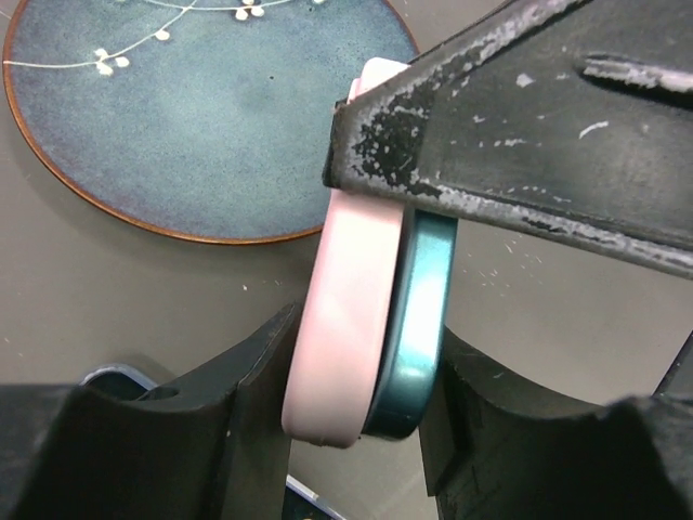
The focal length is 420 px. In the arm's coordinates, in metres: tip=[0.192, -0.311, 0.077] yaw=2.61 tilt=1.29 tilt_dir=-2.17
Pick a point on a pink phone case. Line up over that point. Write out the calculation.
Pink phone case: at (347, 294)
Where the gripper would land: (354, 315)
Error right in the picture ≈ -0.019 m
Error up in the picture ≈ -0.021 m, ignoring height (the point only appears above the landing spot because of the viewpoint)
Picture right, in the arm's axes = (cos(yaw), sin(yaw)) = (cos(2.61), sin(2.61)) = (-0.862, 0.507)
Picture up, in the arm's axes = (-sin(yaw), cos(yaw)) = (-0.507, -0.862)
Move = error right × picture right + error up × picture up = -0.019 × (-0.862, 0.507) + (-0.021) × (-0.507, -0.862) = (0.027, 0.008) m
Target = tip + move = (0.192, -0.311) + (0.027, 0.008) = (0.219, -0.303) m
Length of the move = √(0.027² + 0.008²) = 0.028 m
Lined up before moving (within 0.02 m)? 0.028 ≥ 0.02, so no
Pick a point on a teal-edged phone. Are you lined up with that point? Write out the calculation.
Teal-edged phone: at (417, 314)
Where the gripper would land: (354, 315)
Error right in the picture ≈ -0.008 m, ignoring height (the point only appears right of the landing spot because of the viewpoint)
Error up in the picture ≈ -0.023 m
Picture right, in the arm's axes = (cos(yaw), sin(yaw)) = (cos(2.61), sin(2.61)) = (-0.862, 0.507)
Picture up, in the arm's axes = (-sin(yaw), cos(yaw)) = (-0.507, -0.862)
Move = error right × picture right + error up × picture up = -0.008 × (-0.862, 0.507) + (-0.023) × (-0.507, -0.862) = (0.019, 0.016) m
Target = tip + move = (0.192, -0.311) + (0.019, 0.016) = (0.211, -0.295) m
Length of the move = √(0.019² + 0.016²) = 0.025 m
Lined up (within 0.02 m)? 0.025 ≥ 0.02, so no
